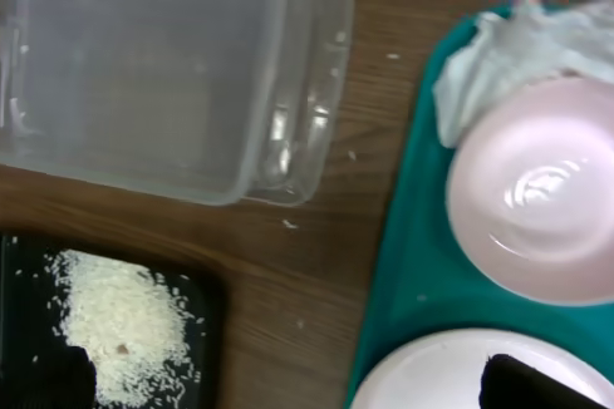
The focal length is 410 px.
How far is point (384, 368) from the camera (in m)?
0.288
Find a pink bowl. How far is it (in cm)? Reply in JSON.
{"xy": [568, 190], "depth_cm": 25.1}
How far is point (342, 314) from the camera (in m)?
0.311
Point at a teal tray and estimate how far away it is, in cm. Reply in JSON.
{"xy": [433, 295], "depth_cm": 28.6}
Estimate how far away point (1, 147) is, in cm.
38.3
